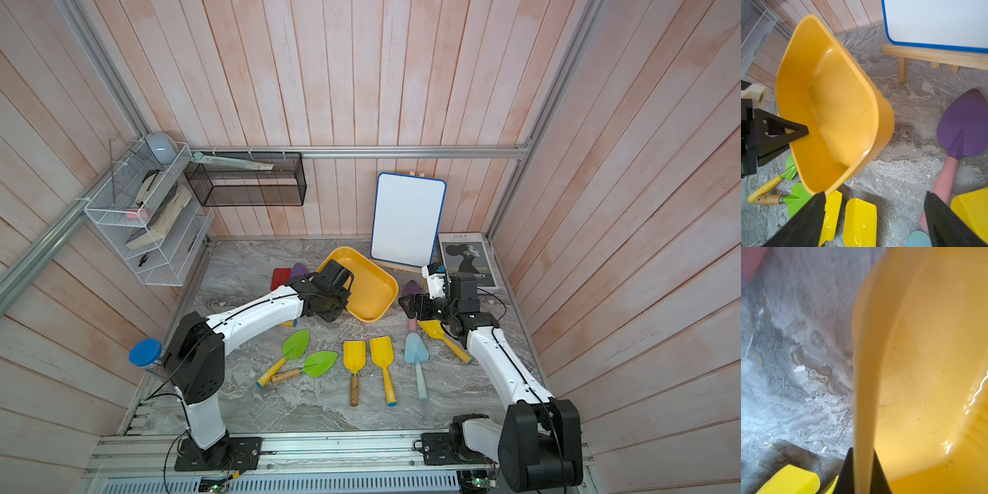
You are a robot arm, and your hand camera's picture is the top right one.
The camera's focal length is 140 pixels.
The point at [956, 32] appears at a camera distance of 17.4cm.
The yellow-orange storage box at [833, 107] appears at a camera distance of 24.6cm.
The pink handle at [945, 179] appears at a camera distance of 19.0cm.
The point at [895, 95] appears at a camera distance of 31.6cm.
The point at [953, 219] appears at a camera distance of 6.4cm.
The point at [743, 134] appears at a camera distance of 17.3cm.
